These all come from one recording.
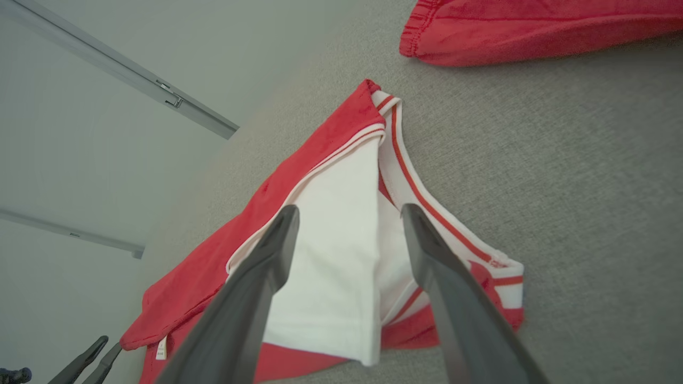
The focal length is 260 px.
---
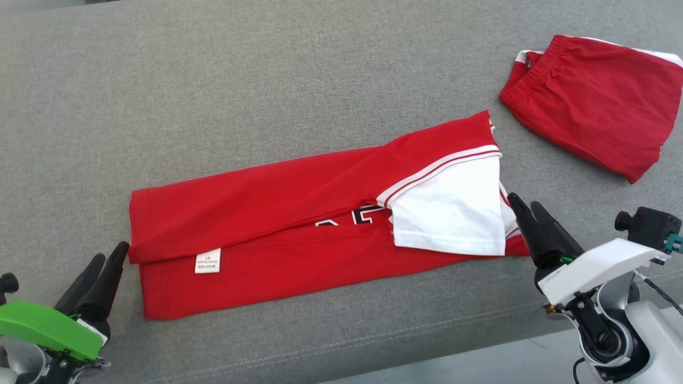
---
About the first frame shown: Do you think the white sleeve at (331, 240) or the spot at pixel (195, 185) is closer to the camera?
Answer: white sleeve at (331, 240)
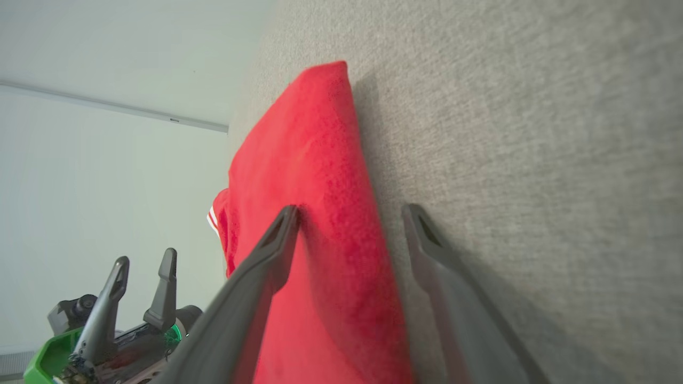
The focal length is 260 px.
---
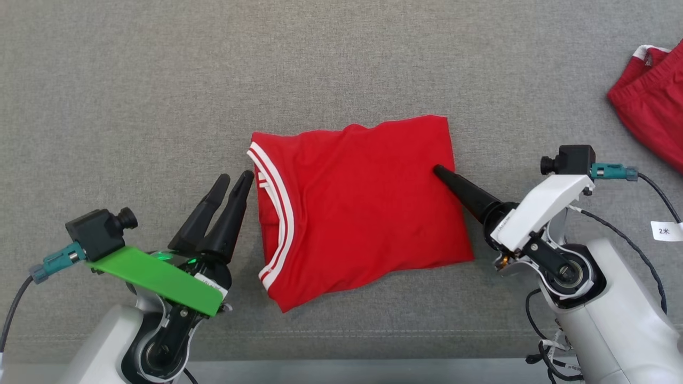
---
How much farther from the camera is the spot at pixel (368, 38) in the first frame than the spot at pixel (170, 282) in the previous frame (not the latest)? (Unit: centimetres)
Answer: 4.1
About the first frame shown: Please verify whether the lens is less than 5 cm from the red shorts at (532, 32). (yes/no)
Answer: no
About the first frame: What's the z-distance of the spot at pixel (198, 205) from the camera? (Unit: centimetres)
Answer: 43.7
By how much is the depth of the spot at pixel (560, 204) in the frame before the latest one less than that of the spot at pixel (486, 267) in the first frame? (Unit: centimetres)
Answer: 6.0
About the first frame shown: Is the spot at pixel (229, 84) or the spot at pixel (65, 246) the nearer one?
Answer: spot at pixel (229, 84)
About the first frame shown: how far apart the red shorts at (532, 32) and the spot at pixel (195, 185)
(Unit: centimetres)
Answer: 55.2
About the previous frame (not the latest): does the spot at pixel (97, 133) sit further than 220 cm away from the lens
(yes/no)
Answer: no
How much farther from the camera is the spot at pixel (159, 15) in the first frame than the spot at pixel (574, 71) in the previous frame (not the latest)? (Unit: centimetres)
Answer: 47.5
